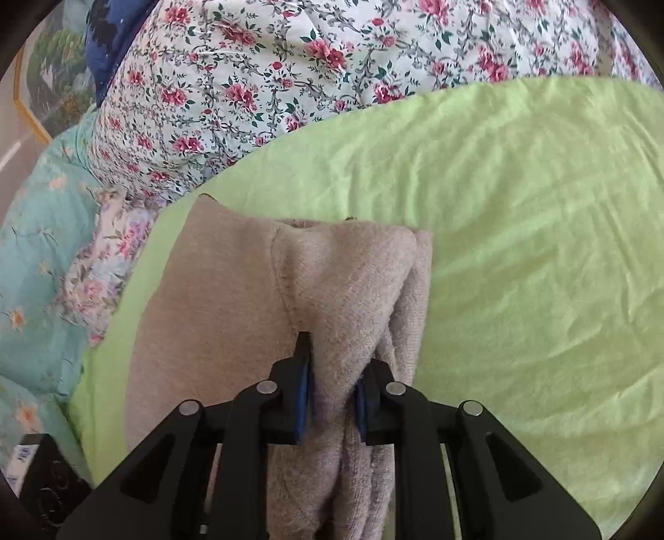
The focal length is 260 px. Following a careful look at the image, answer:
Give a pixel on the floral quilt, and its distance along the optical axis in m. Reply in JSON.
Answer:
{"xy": [290, 74], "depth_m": 0.247}

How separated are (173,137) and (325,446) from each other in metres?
0.484

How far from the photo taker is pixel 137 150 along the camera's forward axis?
0.368 m

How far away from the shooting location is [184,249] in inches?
8.44

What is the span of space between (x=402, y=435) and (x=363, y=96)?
340 millimetres

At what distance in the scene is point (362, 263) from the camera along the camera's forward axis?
125mm

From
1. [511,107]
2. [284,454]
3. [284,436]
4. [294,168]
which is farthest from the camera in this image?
[294,168]

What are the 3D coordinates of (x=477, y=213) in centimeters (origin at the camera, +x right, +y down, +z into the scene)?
(9.6, -4.3, 14.3)

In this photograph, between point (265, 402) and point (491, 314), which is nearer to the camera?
point (265, 402)

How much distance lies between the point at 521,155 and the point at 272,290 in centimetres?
20.0

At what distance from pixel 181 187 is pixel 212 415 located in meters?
0.556

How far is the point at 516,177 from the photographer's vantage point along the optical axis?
0.129 meters

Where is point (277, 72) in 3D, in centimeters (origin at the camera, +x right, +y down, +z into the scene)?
(-6.5, -26.4, 24.4)

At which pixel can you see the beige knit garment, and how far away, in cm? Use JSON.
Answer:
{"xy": [232, 316], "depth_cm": 16.4}

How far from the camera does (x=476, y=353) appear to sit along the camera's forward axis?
0.114m

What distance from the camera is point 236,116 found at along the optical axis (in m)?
0.311

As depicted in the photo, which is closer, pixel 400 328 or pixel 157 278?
pixel 400 328

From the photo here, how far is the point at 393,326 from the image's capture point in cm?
12.5

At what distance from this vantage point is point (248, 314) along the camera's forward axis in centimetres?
15.7
